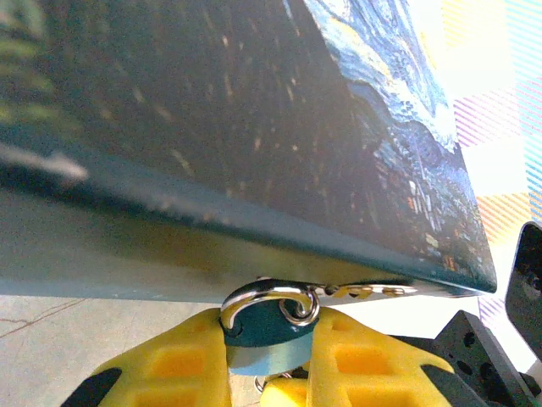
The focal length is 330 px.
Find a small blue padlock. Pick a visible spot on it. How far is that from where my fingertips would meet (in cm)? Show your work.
Where the fingertips would meet: pixel (269, 330), depth ≈ 9.3 cm
Small blue padlock: pixel (269, 315), depth ≈ 7.9 cm
Forward = object depth - fingertip depth = 7.9 - 9.3 = -1.4 cm
Right of the fingertips ≈ 0.0 cm
Down from the fingertips ≈ -0.9 cm
Distance = √(forward² + right² + down²) = √((-1.4)² + 0.0² + (-0.9)²) = 1.7 cm
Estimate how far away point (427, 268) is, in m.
0.084
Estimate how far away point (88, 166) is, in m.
0.029
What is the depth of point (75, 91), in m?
0.029
